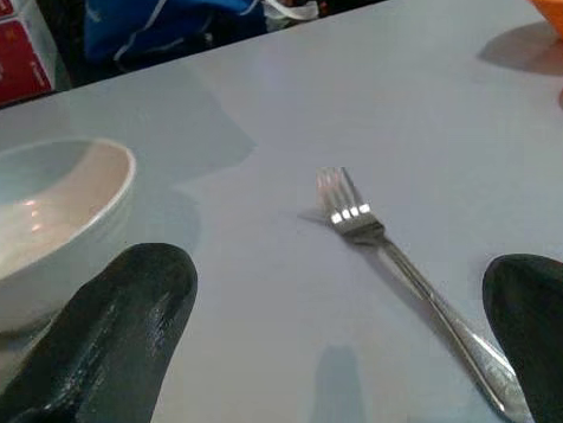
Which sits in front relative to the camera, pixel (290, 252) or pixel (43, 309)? pixel (43, 309)
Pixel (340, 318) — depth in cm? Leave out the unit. 23.3
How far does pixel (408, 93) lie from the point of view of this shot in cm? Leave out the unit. 43.9
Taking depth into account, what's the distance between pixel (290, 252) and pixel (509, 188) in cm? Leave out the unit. 14.0
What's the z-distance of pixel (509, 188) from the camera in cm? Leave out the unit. 29.1
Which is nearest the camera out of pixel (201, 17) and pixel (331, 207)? pixel (331, 207)
